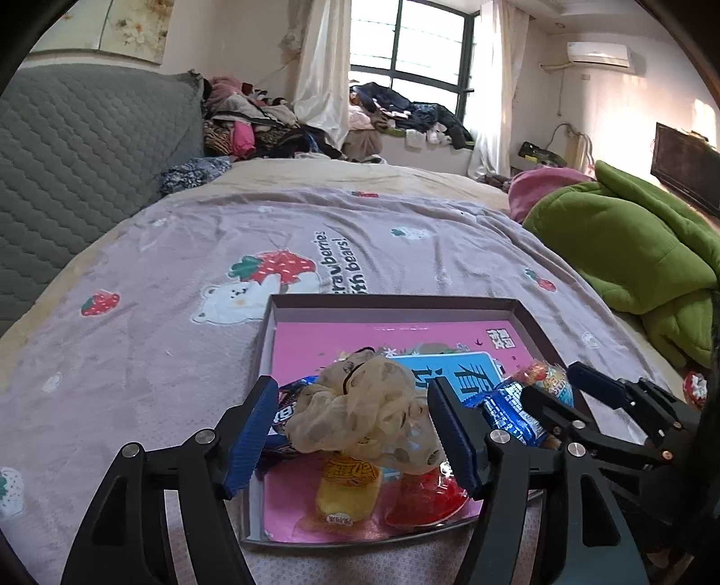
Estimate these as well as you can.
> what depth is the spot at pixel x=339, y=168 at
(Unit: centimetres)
107.6 centimetres
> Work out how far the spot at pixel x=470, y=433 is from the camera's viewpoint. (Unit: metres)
0.077 metres
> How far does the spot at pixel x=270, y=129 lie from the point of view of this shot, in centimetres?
135.1 centimetres
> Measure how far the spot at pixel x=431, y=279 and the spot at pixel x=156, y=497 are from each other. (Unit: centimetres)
38.6 centimetres
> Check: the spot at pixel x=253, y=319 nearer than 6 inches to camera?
no
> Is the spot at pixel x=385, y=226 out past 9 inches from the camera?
yes
